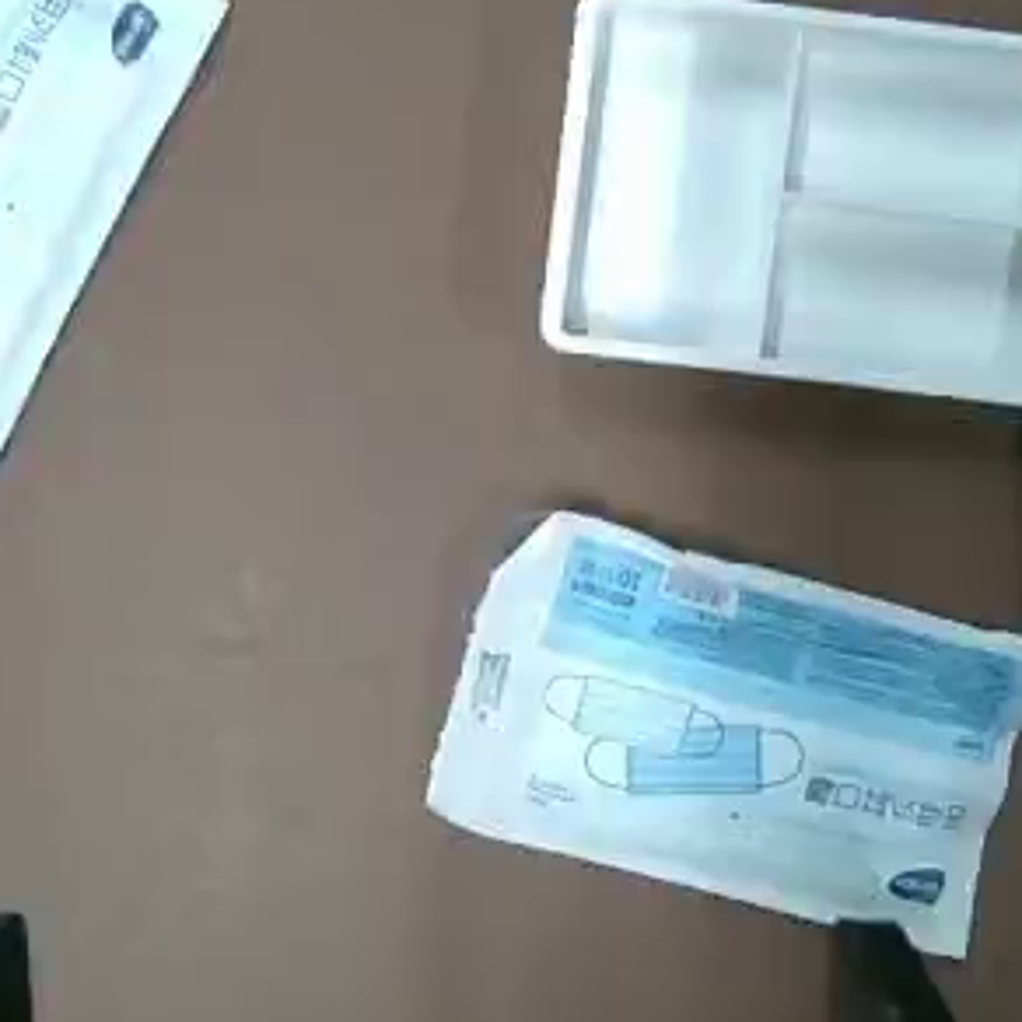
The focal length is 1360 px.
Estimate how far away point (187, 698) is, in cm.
59.1
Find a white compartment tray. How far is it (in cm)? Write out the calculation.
Location: (810, 197)
Edges: (834, 380), (878, 19)
Size in the image = √((878 - 834)² + (380 - 19)²) = 364 px
Physical size ≈ 14.4 cm
Depth = focal length · physical size / size in the image = 1360 · 14.4 / 364 = 53.8 cm
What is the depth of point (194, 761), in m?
0.594
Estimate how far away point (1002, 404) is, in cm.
56.3
